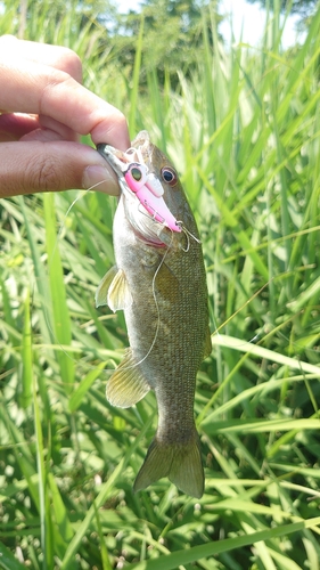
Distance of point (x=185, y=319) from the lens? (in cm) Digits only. 31.2
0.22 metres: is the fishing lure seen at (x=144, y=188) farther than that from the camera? Yep.
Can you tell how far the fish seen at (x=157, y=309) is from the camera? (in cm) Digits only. 30.7
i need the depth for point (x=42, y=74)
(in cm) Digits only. 32.4
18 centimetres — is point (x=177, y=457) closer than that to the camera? Nope.
